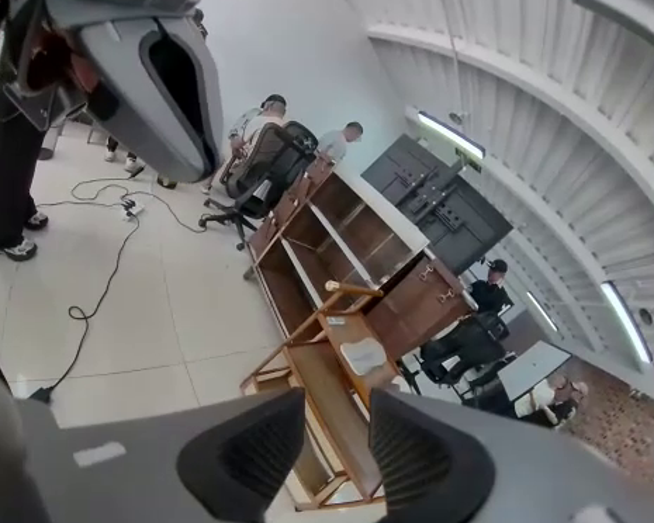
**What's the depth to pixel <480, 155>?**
215.5 cm

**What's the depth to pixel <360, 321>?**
88.4 cm

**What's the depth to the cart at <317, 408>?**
63.7 cm

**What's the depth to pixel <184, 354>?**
87.9 cm

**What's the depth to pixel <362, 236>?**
153.0 cm

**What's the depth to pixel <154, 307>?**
93.7 cm

